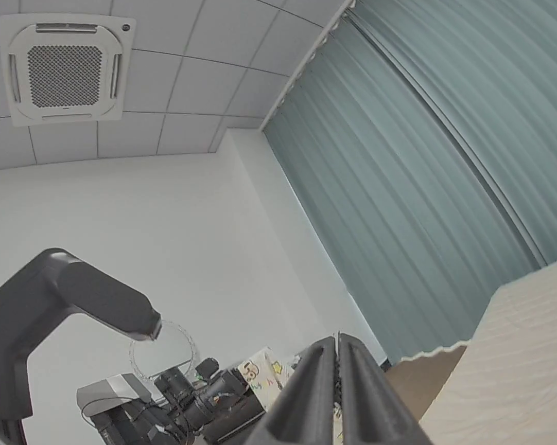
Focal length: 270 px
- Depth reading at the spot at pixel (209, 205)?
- Roughly 2.78 m
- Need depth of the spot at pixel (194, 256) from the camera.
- Roughly 2.44 m
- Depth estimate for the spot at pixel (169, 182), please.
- Roughly 2.71 m
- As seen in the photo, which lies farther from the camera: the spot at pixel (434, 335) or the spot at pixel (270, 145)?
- The spot at pixel (270, 145)
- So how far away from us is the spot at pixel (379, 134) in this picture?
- Roughly 1.93 m
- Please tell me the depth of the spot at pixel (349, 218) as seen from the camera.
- Roughly 2.33 m
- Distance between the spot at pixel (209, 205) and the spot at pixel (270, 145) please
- Roughly 0.97 m
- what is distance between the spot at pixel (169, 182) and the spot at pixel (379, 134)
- Roughly 2.09 m
